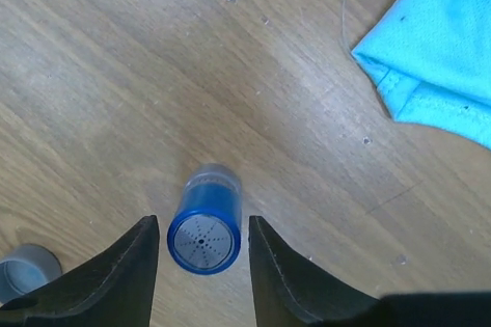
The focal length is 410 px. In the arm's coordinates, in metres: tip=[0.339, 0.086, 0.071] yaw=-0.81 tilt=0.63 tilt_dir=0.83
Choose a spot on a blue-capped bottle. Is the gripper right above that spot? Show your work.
Blue-capped bottle: at (206, 233)
Spot straight below the gripper: (202, 225)
Offset right in the picture ≈ 0.001 m
Offset up in the picture ≈ -0.002 m
Picture right, in the arm's axes = (cos(yaw), sin(yaw)) = (cos(-0.81), sin(-0.81)) = (0.689, -0.724)
Picture up, in the arm's axes = (-sin(yaw), cos(yaw)) = (0.724, 0.689)
Move = offset right · picture right + offset up · picture up = 0.001 · (0.689, -0.724) + (-0.002) · (0.724, 0.689) = (-0.001, -0.002) m
New position = tip + move = (0.339, 0.086) + (-0.001, -0.002) = (0.338, 0.084) m
Distance to move = √((-0.001)² + (-0.002)²) = 0.002 m
Lined up (within 0.02 m)? 0.002 < 0.02, so yes
